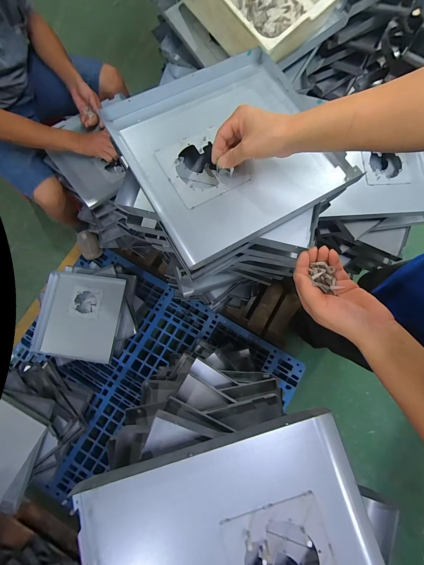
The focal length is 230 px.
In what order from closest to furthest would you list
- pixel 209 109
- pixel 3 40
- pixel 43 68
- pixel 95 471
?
pixel 209 109, pixel 3 40, pixel 43 68, pixel 95 471

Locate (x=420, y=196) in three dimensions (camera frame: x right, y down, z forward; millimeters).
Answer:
(553, -228, 606)

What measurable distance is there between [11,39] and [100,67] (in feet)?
0.73

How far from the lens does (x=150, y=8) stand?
135.8 cm

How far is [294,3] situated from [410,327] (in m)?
0.75

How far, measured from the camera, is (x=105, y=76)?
74.4 centimetres

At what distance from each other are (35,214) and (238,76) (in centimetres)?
114.1

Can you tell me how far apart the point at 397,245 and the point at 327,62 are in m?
0.63

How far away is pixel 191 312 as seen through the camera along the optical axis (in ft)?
3.44

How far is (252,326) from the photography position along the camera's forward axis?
106.7 centimetres

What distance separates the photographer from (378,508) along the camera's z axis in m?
0.30

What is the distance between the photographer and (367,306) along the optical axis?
289mm

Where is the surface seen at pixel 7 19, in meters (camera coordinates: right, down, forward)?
(-0.525, -0.678, 0.586)

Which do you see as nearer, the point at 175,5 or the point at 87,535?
the point at 87,535

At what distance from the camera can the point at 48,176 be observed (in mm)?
705

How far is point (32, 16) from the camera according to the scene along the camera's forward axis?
64.2cm

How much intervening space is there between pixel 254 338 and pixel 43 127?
3.360ft

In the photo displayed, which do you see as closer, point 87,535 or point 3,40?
point 87,535

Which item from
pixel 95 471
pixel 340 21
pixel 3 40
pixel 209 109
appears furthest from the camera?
pixel 95 471

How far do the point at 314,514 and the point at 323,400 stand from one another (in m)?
0.92

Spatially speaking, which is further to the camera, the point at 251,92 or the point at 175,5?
the point at 175,5

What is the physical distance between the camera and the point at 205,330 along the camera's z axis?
3.431 feet

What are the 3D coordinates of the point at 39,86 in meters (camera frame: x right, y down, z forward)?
(-0.543, -0.617, 0.716)
